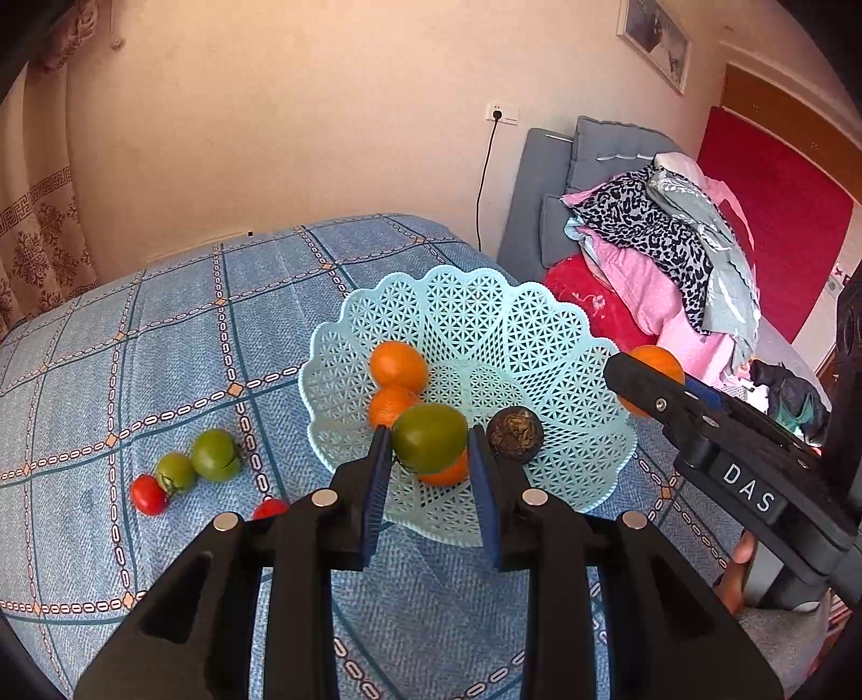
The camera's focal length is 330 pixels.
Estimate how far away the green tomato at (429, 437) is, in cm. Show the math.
Actual size ≈ 2.7 cm
Endpoints: (428, 403), (431, 474)
Apparent size = √((431 - 428)² + (474 - 403)²) = 71 px
Depth = focal length × actual size / apparent size = 330 × 2.7 / 71 = 12.5 cm
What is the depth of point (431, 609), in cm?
14.4
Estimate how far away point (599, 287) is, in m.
1.20
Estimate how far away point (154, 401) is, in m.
0.20
